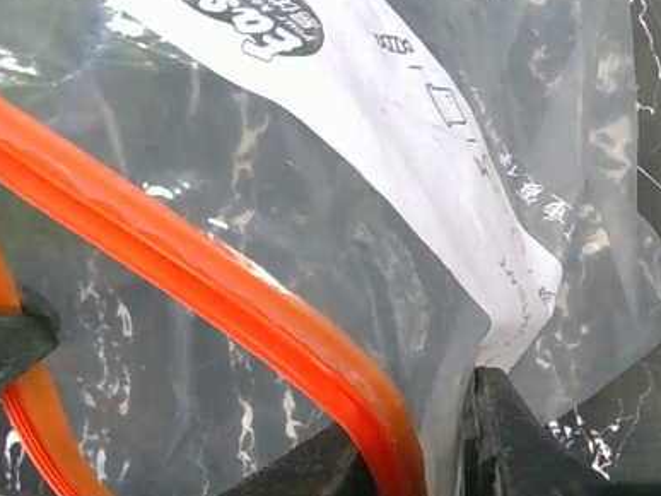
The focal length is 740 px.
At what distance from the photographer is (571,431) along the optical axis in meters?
0.360

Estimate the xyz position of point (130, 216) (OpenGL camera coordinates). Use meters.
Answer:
(-0.026, 0.004, -0.106)

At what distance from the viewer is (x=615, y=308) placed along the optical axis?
1.133 ft

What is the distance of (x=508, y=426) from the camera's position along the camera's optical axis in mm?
106

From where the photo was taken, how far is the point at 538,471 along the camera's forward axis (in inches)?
3.40

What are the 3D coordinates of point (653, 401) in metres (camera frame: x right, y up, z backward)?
(0.157, -0.074, -0.337)

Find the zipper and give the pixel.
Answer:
(176, 247)

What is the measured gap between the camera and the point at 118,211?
107 millimetres

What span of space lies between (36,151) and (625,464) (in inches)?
12.74

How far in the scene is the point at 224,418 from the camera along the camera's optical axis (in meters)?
0.489

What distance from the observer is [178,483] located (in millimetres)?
512

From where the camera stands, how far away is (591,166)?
1.142 ft

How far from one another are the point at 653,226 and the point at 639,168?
1.13 inches
